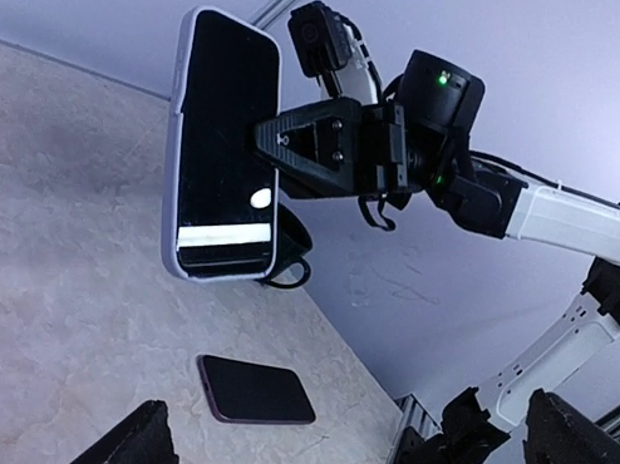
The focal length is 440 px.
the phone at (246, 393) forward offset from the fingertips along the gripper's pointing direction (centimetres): 22.0
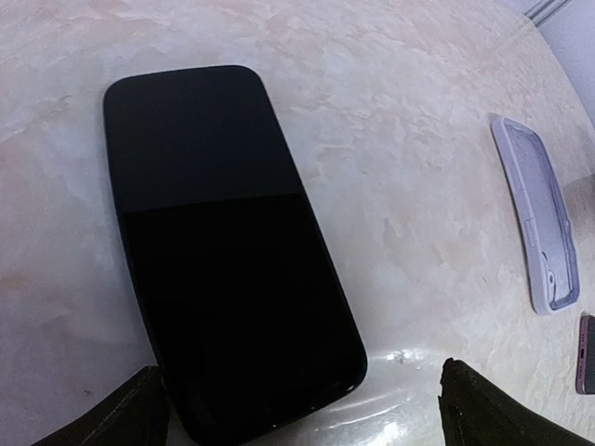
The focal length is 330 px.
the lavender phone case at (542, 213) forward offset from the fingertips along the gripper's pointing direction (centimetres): 12.9
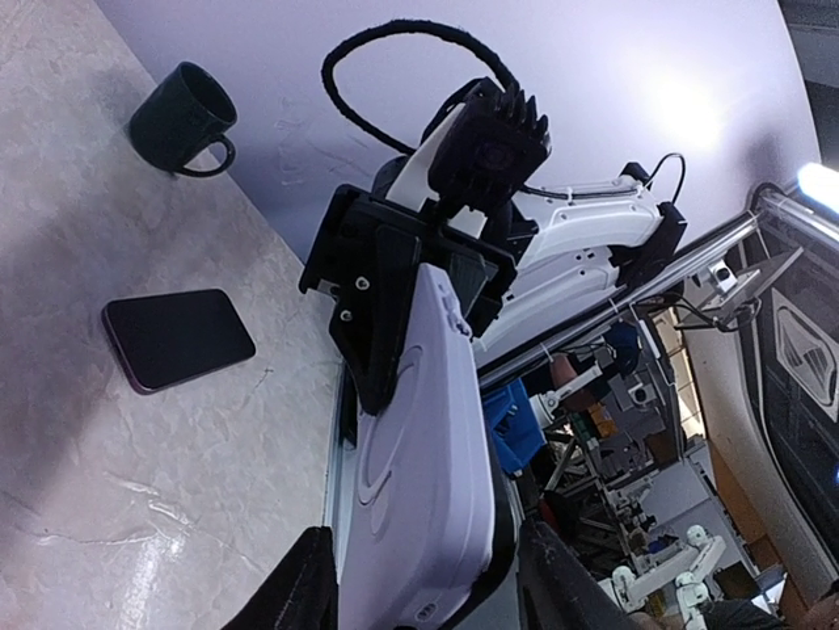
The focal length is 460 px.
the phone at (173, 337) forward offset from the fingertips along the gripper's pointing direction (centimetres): 21.4
